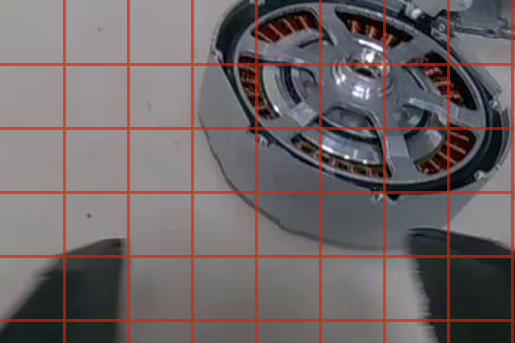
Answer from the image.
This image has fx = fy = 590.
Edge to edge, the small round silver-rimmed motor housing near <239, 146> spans 8.6 cm.
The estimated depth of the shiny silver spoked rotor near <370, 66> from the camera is 16.9 cm.
